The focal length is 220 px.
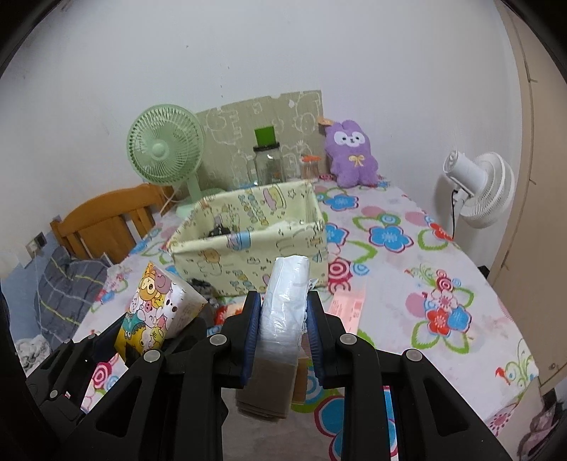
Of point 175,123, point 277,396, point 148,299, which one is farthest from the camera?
point 175,123

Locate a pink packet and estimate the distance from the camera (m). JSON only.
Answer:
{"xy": [347, 304], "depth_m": 0.241}

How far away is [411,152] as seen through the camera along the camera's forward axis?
2.066 feet

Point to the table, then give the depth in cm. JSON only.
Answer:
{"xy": [425, 255], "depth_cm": 29.1}

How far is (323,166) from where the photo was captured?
2.232 ft

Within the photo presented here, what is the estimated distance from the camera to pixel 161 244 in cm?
46.9

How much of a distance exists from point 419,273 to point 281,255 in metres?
0.199

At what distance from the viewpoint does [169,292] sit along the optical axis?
0.110 m

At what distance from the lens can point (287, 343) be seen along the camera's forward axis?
9.8cm

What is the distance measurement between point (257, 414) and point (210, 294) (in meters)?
0.185

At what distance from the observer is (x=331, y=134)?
1.855ft

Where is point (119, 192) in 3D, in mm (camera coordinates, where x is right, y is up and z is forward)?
(-641, 201, 674)

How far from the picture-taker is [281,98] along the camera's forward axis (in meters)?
0.561

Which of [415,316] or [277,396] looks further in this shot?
[415,316]

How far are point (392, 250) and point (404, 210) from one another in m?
0.157

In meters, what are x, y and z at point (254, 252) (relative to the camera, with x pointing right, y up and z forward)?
(-0.031, -0.011, 0.249)

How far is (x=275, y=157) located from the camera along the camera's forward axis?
0.537 meters

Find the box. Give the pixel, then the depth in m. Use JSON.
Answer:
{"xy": [247, 248], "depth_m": 0.244}

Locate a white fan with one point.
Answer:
(478,191)

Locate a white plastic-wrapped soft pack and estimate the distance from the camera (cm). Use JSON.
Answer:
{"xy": [283, 304], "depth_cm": 10.9}

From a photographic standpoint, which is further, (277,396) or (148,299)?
(148,299)

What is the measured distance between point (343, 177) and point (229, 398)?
1.794ft
